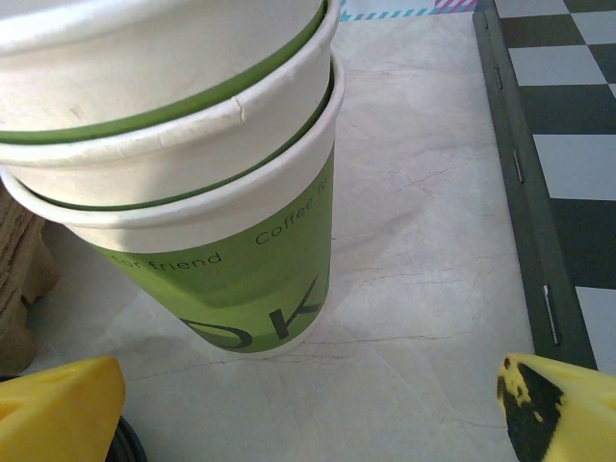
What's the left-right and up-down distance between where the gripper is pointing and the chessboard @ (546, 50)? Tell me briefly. Move the gripper 0.135 m right and 0.071 m up.
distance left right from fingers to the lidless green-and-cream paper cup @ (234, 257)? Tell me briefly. I'd say 0.018 m left.
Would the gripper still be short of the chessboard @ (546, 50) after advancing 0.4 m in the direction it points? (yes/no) no
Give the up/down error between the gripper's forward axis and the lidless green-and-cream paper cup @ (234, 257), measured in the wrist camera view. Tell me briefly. Looks like 0.027 m up.
